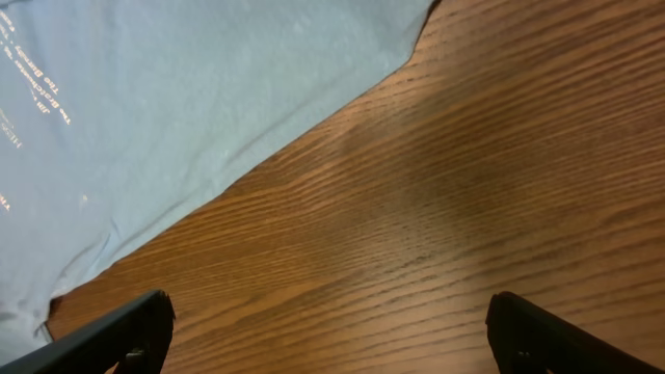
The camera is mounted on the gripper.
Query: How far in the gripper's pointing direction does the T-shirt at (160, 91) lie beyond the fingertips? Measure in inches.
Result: 6.1 inches more.
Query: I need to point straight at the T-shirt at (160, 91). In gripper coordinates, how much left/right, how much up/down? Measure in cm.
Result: It's 11.3 centimetres left and 3.5 centimetres up.
